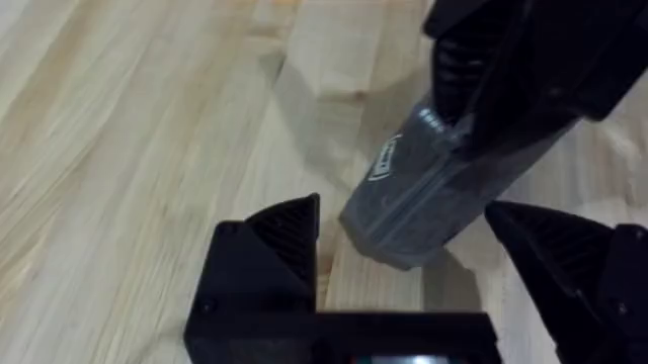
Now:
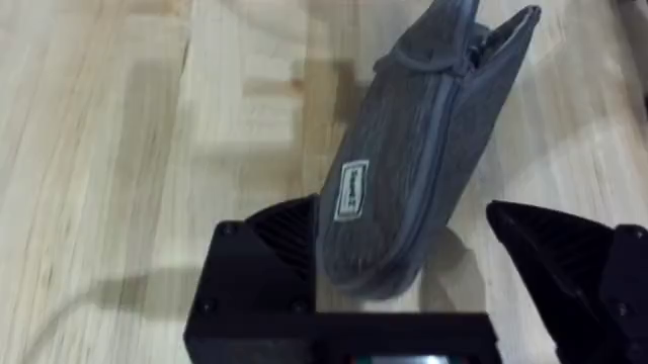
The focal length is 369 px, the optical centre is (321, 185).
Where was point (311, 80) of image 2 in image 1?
[372, 93]
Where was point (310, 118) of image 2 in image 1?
[367, 122]
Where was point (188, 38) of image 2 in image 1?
[284, 56]
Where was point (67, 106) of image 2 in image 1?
[195, 95]
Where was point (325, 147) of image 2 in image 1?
[376, 145]
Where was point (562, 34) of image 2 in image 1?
hidden
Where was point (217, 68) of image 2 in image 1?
[301, 78]
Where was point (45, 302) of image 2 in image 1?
[161, 222]
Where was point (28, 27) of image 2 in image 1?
[179, 40]
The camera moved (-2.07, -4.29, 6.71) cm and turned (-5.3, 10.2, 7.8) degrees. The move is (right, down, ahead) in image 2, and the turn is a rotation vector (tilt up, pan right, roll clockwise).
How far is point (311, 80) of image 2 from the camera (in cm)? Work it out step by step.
Match in image 1: (372, 93)
Lens distortion: small
Corrected for the turn = (372, 93) rotated by (5.3, -10.2, -7.8) degrees = (291, 55)
Shift in y = 55 − 80 = -25 px
Pixels from centre = 55 − 185 = -130 px
Depth = (focal length × move down − pixels from centre × move ahead) / shift = (369 × (-4.29) − (-130) × 6.71) / (-25) = (-1583.01 − (-872.3)) / (-25) = -710.71 / (-25) = 28.4 cm
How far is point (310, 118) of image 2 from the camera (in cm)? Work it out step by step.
Match in image 1: (367, 122)
Lens distortion: small
Corrected for the turn = (367, 122) rotated by (5.3, -10.2, -7.8) degrees = (290, 85)
Shift in y = 85 − 118 = -33 px
Pixels from centre = 85 − 185 = -100 px
Depth = (focal length × move down − pixels from centre × move ahead) / shift = (369 × (-4.29) − (-100) × 6.71) / (-33) = (-1583.01 − (-671)) / (-33) = -912.01 / (-33) = 27.6 cm
